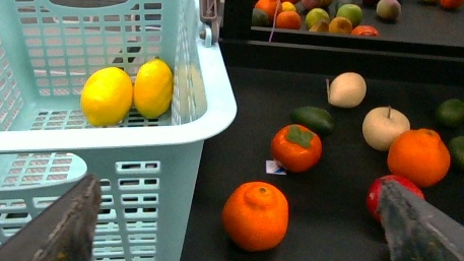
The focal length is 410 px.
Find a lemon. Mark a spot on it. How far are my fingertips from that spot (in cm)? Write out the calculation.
Where the fingertips would meet: at (237, 190), depth ≈ 10.2 cm
Lemon: at (107, 95), depth ≈ 50.8 cm
Forward = object depth − fingertip depth = 50.8 − 10.2 = 40.6 cm
Right of the fingertips ≈ -12.8 cm
Down from the fingertips ≈ -3.3 cm
Straight-line distance = √(forward² + right² + down²) = √(40.6² + (-12.8)² + (-3.3)²) = 42.7 cm
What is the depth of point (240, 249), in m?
0.570
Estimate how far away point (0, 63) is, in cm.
50.8
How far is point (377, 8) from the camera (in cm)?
146.2
